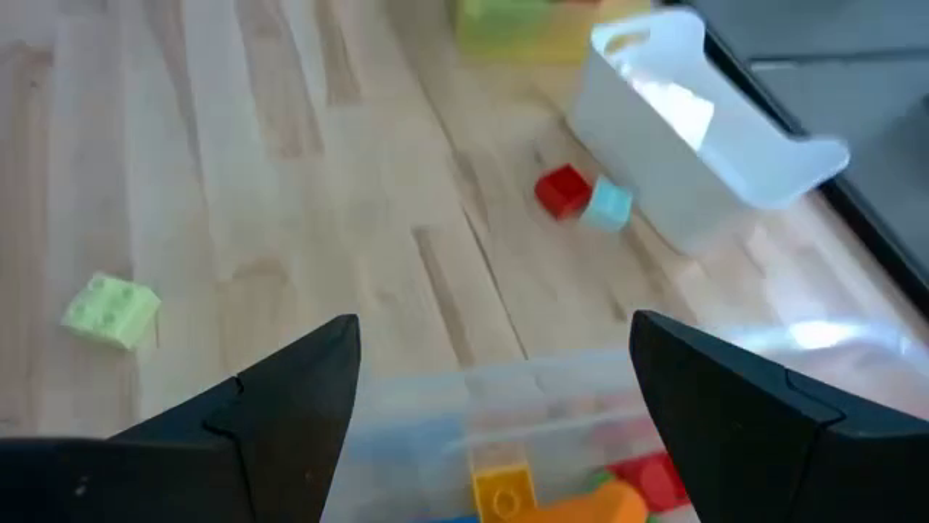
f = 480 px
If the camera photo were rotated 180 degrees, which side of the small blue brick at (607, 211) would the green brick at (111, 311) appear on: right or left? Right.
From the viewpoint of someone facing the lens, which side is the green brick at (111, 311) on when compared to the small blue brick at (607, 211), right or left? Right.
